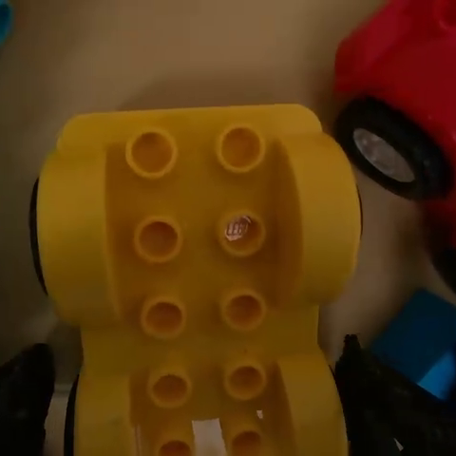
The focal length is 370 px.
gripper pushed 2 centimetres where it points... still short of the red plastic wheeled block at pixel column 421, row 66? Answer yes or no.
Answer: no
how far left right up down to get on the tan tray at pixel column 164, row 48
In centimeters, please. A rough figure will do.
Answer: left: 1; up: 7
Can you confirm the jaws are lined up with the red plastic wheeled block at pixel column 421, row 66 to within 4.6 centimetres? Answer yes or no.
Answer: no
